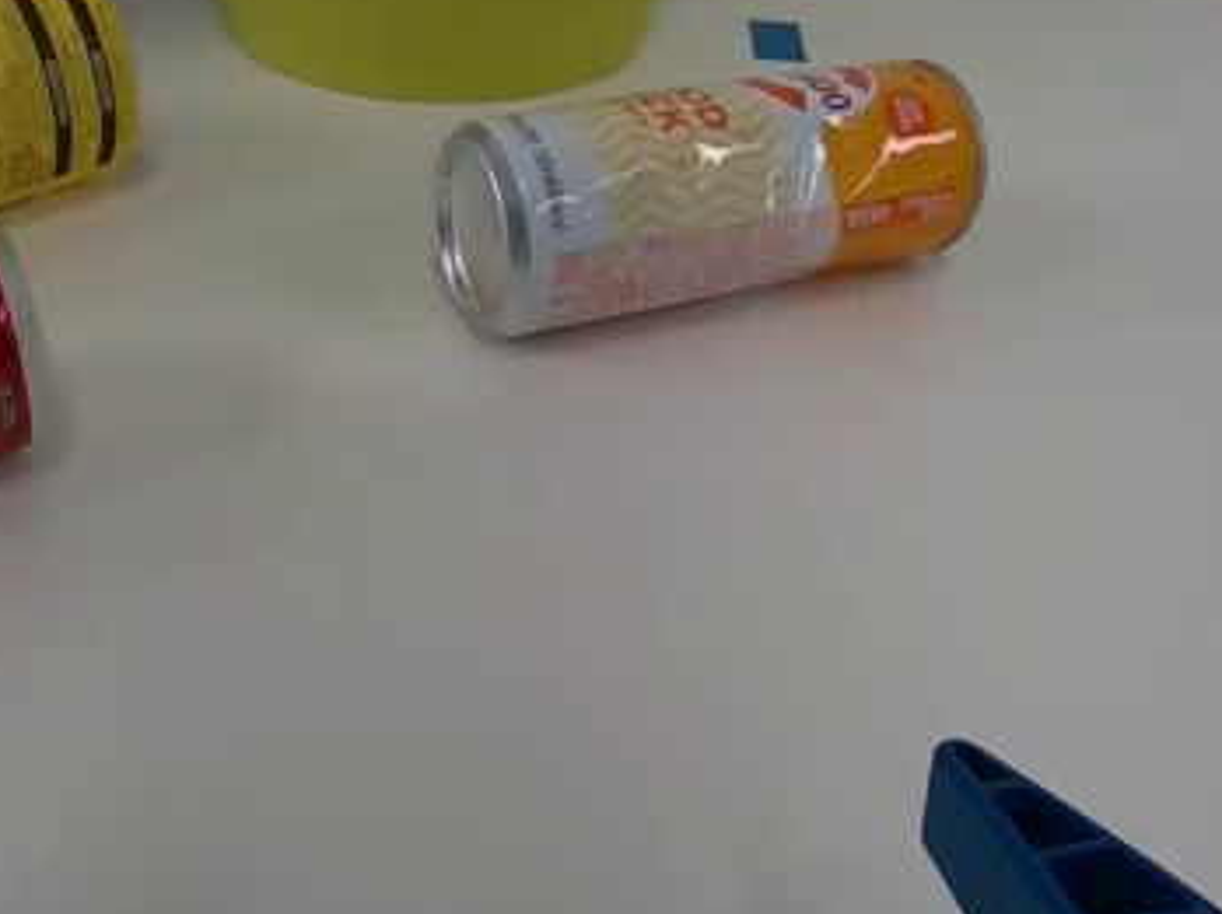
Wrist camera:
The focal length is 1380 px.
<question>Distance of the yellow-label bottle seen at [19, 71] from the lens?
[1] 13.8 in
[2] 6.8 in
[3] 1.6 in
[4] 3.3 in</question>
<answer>1</answer>
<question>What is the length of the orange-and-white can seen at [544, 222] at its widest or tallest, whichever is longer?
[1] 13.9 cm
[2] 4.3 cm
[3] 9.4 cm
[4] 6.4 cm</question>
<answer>1</answer>
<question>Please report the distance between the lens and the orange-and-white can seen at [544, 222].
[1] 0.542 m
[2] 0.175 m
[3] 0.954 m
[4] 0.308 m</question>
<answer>4</answer>
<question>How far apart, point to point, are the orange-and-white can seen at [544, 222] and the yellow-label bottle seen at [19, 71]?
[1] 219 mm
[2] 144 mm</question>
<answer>2</answer>
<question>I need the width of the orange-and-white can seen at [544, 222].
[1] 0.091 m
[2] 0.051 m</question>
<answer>2</answer>
